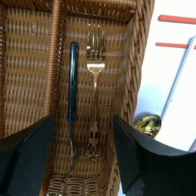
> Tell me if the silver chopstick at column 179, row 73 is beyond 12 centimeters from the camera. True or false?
true
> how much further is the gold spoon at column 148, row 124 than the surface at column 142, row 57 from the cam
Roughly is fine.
5 centimeters
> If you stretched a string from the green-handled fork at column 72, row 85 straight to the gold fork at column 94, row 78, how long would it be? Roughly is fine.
3 centimeters
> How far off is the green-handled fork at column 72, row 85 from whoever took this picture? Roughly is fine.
23 centimeters
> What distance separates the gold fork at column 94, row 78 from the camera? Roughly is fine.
24 centimeters
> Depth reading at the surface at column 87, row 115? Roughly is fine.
25 centimeters
